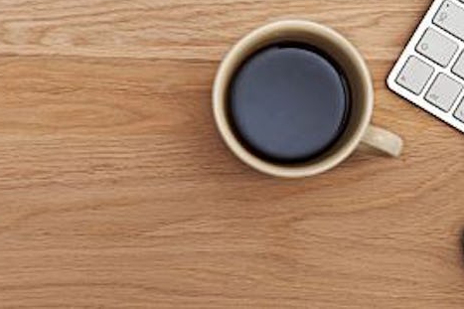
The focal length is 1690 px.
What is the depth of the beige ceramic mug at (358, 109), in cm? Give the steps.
Opposite edges: (220, 136), (399, 137)
Physical size ≈ 9.7 cm
Apparent size = √((399 - 220)² + (137 - 136)²) = 179 px
Depth = focal length · physical size / apparent size = 1690 · 9.7 / 179 = 91.6 cm
